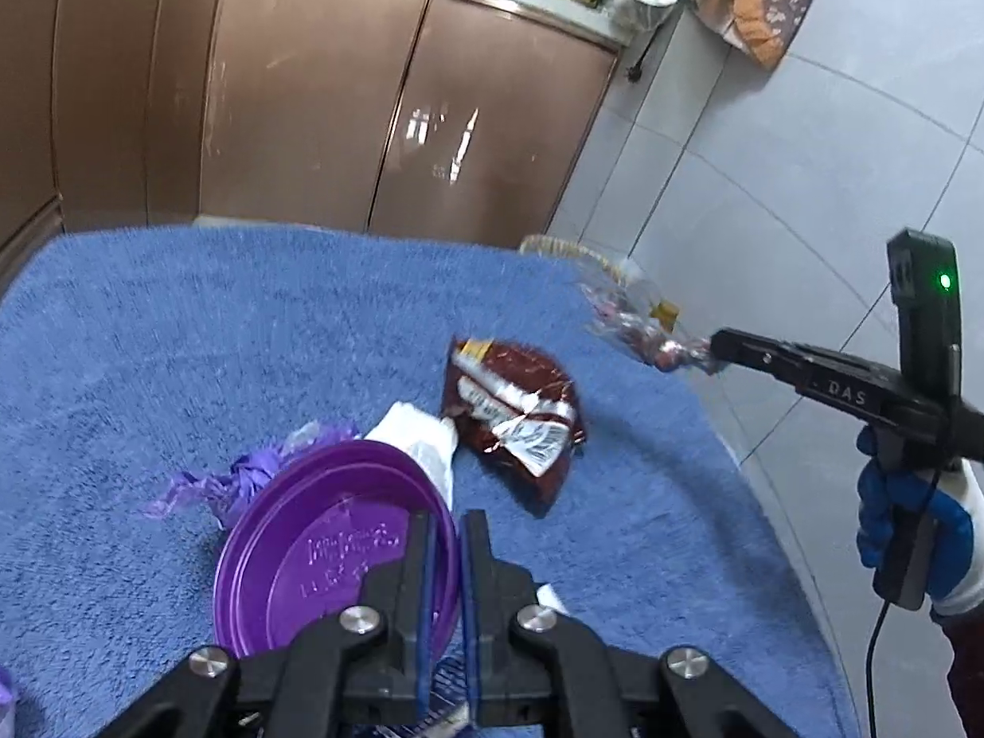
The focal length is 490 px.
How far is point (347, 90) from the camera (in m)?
0.889
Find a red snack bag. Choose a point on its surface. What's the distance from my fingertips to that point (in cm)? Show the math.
Where the fingertips would meet: pixel (449, 523), depth ≈ 13.1 cm
Red snack bag: pixel (510, 400), depth ≈ 29.1 cm
Forward = object depth − fingertip depth = 29.1 − 13.1 = 16.0 cm
Right of the fingertips ≈ 3.6 cm
Down from the fingertips ≈ -3.2 cm
Total distance = √(forward² + right² + down²) = √(16.0² + 3.6² + (-3.2)²) = 16.7 cm
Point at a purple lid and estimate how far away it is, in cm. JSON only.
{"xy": [329, 518], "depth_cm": 15.6}
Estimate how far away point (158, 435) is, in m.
0.227
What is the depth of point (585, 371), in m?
0.375
